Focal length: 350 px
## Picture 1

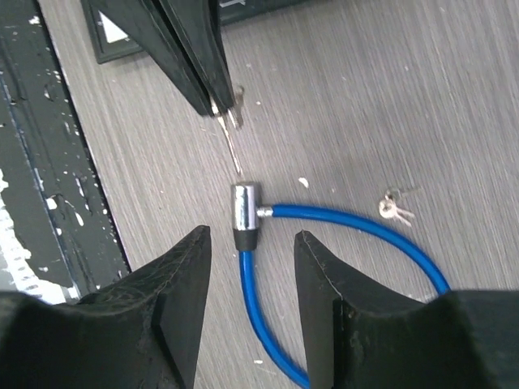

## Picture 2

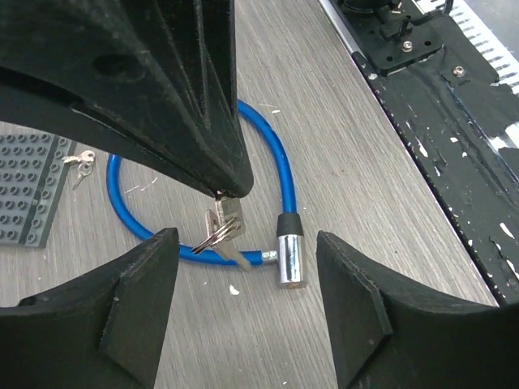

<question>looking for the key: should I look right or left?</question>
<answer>left</answer>
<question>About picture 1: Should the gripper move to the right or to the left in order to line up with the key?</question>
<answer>right</answer>
